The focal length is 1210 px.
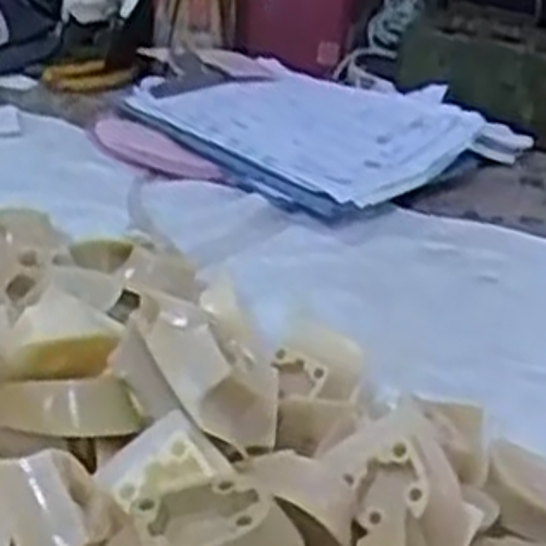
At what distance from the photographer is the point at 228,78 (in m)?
0.88

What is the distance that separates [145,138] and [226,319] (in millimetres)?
263

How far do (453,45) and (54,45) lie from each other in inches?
13.12

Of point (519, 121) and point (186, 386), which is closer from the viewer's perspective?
point (186, 386)

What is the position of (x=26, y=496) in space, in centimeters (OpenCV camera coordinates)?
(-7.0, 6.4, 33.8)

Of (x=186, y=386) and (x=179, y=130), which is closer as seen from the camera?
(x=186, y=386)

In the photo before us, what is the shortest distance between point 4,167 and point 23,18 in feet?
0.85

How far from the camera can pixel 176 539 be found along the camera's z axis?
0.35m

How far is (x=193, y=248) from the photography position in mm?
681

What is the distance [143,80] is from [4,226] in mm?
244

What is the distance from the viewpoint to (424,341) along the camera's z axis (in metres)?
0.62

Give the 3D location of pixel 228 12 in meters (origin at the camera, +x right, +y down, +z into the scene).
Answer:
(-0.034, -0.197, 0.921)

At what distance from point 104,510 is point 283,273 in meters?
0.32

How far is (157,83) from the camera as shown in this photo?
855 mm

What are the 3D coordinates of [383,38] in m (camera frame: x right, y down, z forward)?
(0.089, -0.191, 0.999)

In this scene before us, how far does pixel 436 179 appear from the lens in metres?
0.79

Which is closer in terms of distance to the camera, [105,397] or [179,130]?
[105,397]

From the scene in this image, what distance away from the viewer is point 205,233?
2.302 feet

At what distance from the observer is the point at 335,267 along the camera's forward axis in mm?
677

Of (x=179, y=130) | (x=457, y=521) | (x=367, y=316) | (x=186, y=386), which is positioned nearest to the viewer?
(x=186, y=386)

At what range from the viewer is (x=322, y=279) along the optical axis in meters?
0.66

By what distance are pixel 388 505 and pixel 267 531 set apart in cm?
8.7

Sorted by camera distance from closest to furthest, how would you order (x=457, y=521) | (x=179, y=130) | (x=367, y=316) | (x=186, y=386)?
(x=186, y=386) < (x=457, y=521) < (x=367, y=316) < (x=179, y=130)
